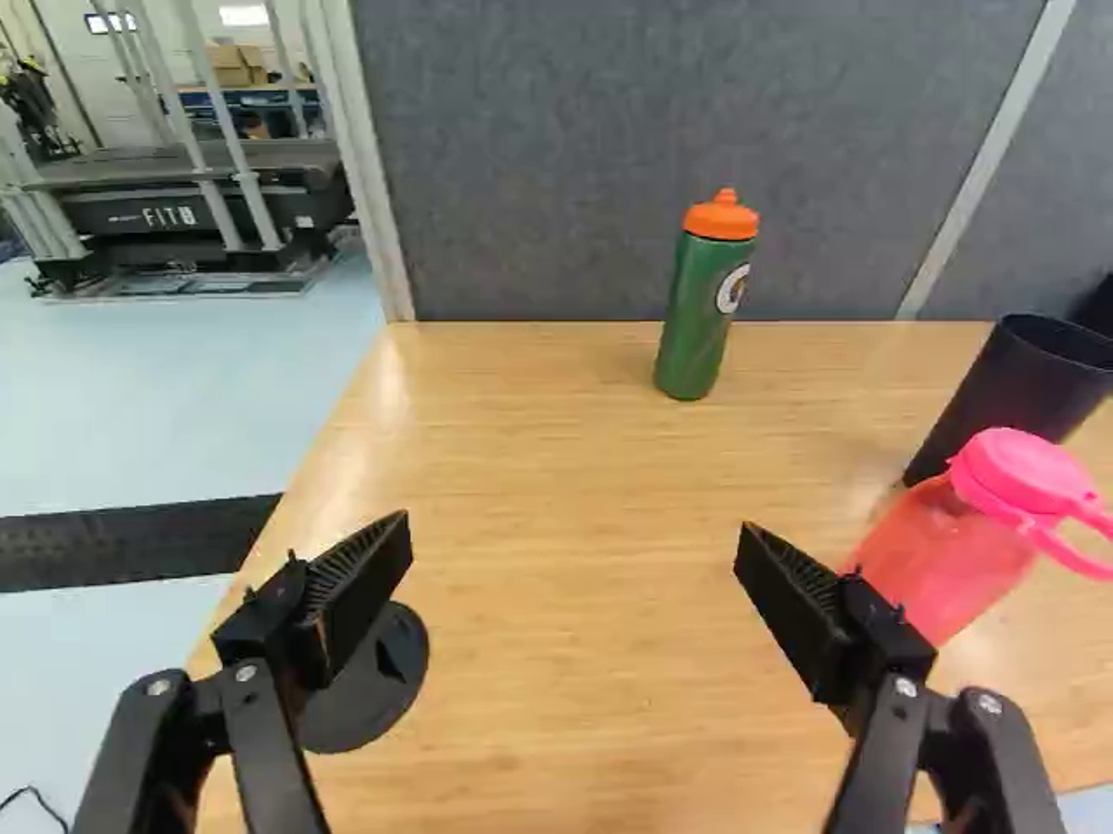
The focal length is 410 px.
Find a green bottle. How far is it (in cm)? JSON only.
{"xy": [698, 320], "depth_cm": 43.7}
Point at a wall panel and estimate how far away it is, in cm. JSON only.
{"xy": [694, 103], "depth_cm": 51.4}
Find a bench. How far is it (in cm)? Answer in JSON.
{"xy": [539, 572], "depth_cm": 32.6}
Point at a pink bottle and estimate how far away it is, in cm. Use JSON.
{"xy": [939, 558], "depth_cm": 21.4}
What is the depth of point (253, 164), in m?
1.979
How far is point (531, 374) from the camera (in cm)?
53.8
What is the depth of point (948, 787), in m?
0.097
